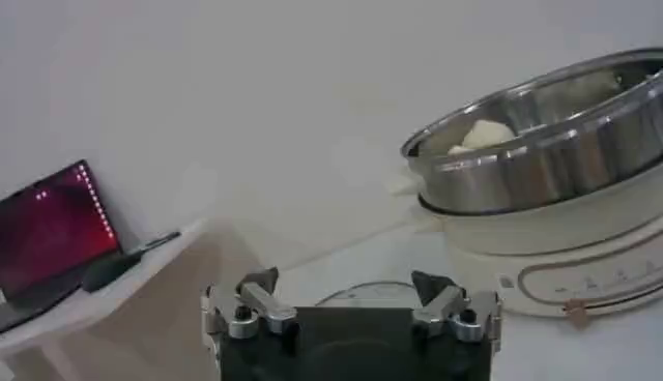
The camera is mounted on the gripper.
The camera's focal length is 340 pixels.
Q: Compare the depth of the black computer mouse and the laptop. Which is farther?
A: laptop
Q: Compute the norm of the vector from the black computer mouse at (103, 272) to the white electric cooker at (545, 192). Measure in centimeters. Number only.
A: 68.9
